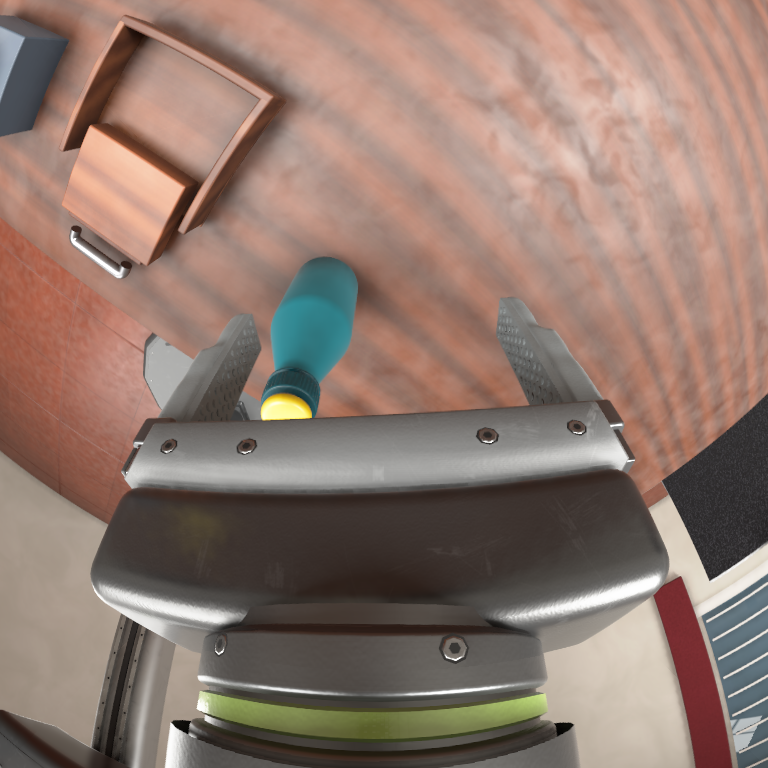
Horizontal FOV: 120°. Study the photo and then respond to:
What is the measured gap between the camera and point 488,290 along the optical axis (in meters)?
0.312

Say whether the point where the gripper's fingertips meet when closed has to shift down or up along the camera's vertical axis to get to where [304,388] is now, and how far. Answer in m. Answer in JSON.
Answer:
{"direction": "down", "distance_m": 0.030}

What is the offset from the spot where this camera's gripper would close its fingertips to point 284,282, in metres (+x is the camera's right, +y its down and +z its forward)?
(-0.084, -0.062, 0.145)

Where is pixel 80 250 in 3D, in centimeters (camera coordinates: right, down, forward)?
(-28.2, -12.4, 24.1)

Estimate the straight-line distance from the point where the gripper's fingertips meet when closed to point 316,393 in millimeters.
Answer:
52

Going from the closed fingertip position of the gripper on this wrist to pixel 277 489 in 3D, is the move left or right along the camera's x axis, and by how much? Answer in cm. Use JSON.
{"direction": "left", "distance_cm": 1.6}

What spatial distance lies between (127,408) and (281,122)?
169.1 cm

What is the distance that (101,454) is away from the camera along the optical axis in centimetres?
166.0

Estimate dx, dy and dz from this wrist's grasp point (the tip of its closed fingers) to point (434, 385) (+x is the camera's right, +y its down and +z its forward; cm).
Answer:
(5.6, 2.9, 21.7)

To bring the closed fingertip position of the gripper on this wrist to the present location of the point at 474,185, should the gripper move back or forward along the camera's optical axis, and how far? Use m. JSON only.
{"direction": "forward", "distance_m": 0.093}

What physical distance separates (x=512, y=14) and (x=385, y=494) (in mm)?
327

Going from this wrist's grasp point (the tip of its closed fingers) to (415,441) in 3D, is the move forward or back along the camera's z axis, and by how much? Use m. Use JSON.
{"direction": "back", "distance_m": 0.089}

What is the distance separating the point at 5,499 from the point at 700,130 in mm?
3678

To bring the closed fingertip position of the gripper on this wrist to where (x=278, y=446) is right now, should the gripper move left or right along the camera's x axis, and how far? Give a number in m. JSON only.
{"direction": "left", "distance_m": 0.018}

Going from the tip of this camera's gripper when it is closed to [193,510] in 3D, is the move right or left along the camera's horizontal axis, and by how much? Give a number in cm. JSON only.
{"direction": "left", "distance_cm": 3.2}

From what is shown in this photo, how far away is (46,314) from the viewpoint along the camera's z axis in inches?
43.32

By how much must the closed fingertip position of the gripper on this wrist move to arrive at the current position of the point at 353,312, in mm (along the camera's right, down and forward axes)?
(-18, -24, 99)

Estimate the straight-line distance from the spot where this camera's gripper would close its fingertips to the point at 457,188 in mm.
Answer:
170

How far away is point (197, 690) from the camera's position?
1840 mm

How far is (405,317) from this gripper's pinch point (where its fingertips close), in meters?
0.173
